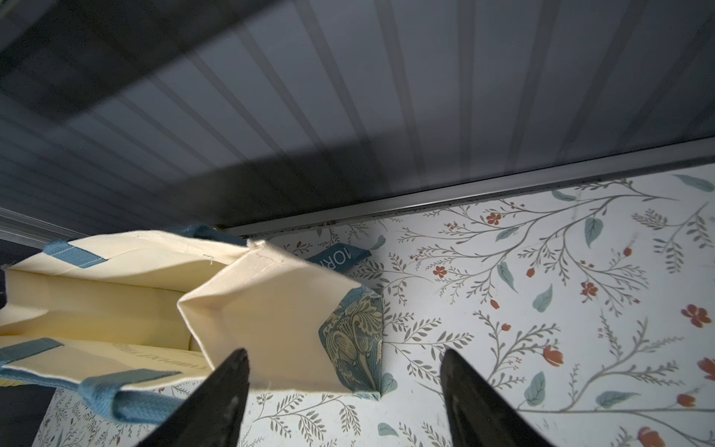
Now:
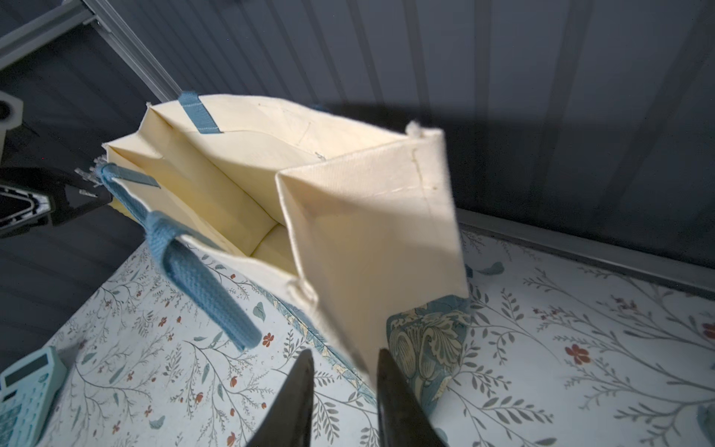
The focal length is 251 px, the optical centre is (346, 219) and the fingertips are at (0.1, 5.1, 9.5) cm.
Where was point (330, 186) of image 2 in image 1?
[219, 290]
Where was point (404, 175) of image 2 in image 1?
[262, 262]
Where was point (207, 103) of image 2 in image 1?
[81, 244]
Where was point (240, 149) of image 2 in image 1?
[133, 263]
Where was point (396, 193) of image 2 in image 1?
[265, 271]
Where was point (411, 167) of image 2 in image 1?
[262, 258]
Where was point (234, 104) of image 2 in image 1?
[112, 239]
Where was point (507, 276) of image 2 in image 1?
[388, 242]
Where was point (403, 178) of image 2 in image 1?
[262, 264]
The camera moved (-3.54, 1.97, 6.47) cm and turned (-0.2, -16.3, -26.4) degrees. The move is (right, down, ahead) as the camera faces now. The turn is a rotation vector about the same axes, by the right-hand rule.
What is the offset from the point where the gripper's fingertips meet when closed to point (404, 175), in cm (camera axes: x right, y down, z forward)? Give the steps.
Match in image 1: (262, 262)
Lens distortion: small
Corrected for the turn = (262, 262) rotated by (0.2, 16.3, 26.4) degrees = (325, 235)
Parallax in x = 325 - 404 = -79 px
Pixels from centre = 325 - 346 = -21 px
Depth = (focal length * move right - pixels from centre * move ahead) / parallax = (251 * (-3.54) - (-21) * 6.47) / (-79) = (-888.54 - (-135.87)) / (-79) = -752.67 / (-79) = 9.5 cm
Right of the camera = (x - centre x) * depth / focal length = (404 - 346) * 9.5 / 251 = 2.2 cm
Down from the camera = (y - centre y) * depth / focal length = (175 - 219) * 9.5 / 251 = -1.7 cm
Offset = (right, down, depth) - fingertips = (2.2, -1.7, 9.5) - (0.1, 5.1, 9.5) = (2.1, -6.8, 0.0) cm
Between the fingers? no
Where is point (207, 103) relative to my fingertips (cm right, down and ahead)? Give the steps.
Match in image 1: (81, 244)
Lens distortion: small, but non-square pixels can throw off triangulation
Depth ~ 22.2 cm
Right of the camera ~ -12.3 cm
Down from the camera ~ -9.6 cm
Offset = (right, down, depth) - fingertips = (-12.3, -9.6, 22.2) - (0.1, 5.1, 9.5) = (-12.4, -14.7, 12.7) cm
Between the fingers? no
